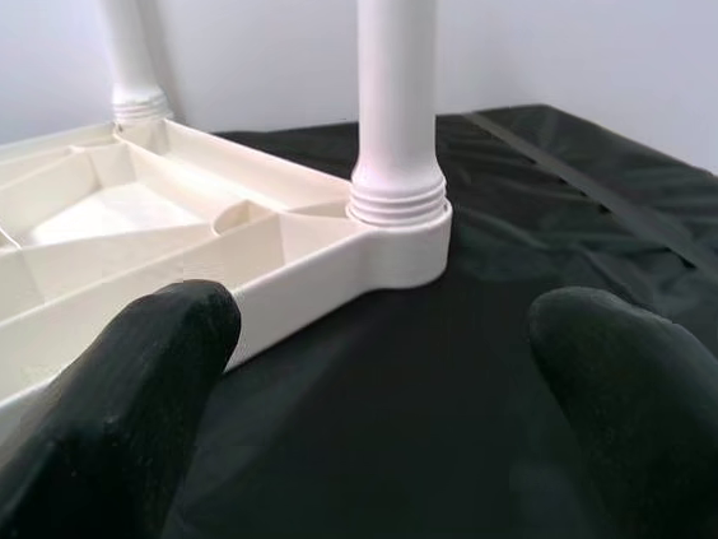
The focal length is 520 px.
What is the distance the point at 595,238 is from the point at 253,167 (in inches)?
8.72

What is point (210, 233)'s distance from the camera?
27.4 cm

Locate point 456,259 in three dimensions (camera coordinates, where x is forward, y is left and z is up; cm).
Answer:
(27.8, -5.2, 0.6)

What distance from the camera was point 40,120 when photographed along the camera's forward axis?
0.469m

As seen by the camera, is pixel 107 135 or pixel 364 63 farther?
pixel 107 135

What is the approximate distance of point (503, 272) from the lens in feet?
0.876

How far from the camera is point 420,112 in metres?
0.238

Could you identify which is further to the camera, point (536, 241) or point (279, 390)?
point (536, 241)

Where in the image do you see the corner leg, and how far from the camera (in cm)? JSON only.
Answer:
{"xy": [395, 86], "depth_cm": 23.2}

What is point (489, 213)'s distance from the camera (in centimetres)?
32.7

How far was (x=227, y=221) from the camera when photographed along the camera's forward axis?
0.285 metres

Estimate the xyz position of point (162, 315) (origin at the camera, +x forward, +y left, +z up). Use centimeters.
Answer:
(7.8, 3.0, -0.7)

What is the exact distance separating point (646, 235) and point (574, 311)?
0.798 feet

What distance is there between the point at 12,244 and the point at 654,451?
0.327m

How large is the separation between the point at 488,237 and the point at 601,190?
4.60 inches

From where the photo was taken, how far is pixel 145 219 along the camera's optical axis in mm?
343

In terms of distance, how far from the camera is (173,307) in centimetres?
8.0

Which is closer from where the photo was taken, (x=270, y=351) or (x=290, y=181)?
(x=270, y=351)
